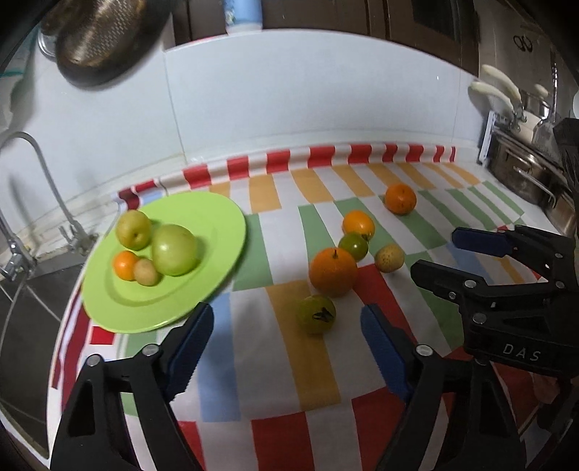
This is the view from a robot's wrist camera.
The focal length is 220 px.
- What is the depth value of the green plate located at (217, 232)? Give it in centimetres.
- It's 23.9 cm away.
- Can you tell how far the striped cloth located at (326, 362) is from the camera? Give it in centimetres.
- Depth: 14.2 cm.
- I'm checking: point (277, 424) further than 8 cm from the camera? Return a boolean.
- True
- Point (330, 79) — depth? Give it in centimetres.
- Looks like 28.4 cm.
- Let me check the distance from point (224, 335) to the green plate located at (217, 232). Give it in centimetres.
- Best guess: 11.9 cm.
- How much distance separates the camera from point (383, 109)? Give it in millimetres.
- Maybe 329 mm.
